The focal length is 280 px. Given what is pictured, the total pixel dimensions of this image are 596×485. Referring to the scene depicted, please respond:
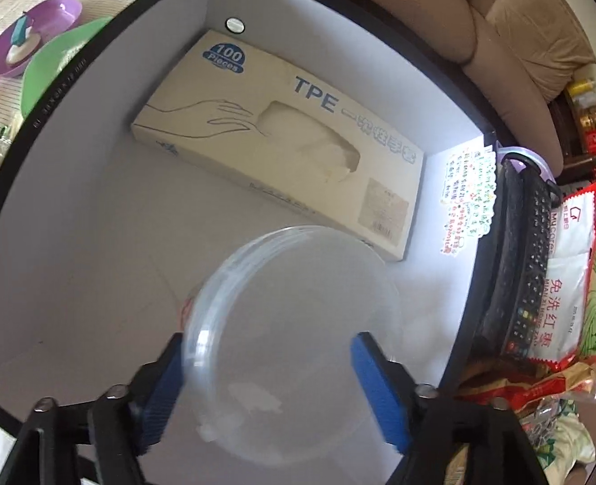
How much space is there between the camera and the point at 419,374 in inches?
6.79

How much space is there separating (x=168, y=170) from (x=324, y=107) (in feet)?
0.485

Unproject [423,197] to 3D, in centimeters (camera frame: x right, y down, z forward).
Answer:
(13.0, -4.8, 26.4)

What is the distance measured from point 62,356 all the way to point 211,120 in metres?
0.227

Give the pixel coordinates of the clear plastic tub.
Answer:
[295, 332]

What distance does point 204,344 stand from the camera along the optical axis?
0.097m

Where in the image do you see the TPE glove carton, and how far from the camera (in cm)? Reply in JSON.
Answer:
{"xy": [278, 144], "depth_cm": 21.6}

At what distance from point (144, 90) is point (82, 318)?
0.185m

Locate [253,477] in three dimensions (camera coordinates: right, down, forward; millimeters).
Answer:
(-37, 225, 194)

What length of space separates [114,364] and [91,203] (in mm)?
129

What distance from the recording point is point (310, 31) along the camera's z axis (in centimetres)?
18.1

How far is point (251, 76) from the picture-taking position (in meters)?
0.211

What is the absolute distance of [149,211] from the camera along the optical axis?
189 millimetres

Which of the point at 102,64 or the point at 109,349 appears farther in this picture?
the point at 109,349

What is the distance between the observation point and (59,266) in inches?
6.13

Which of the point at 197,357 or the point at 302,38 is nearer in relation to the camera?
the point at 197,357

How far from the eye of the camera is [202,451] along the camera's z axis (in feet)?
0.596

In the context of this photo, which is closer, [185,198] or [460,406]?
[460,406]

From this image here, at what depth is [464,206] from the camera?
0.674ft
